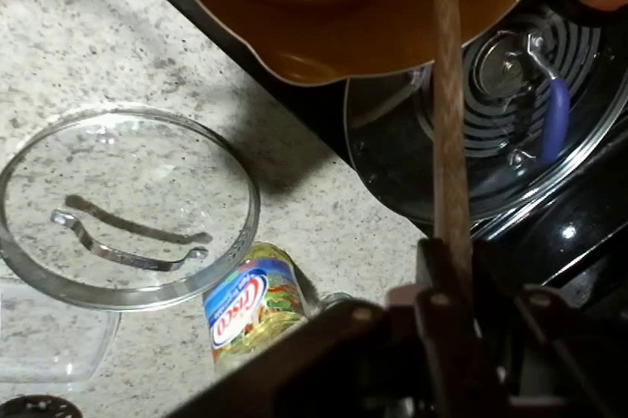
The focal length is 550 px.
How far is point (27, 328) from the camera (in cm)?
57.1
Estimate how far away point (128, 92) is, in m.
0.453
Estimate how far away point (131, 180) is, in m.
0.502
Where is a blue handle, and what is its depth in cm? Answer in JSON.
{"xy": [557, 112], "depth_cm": 42.8}
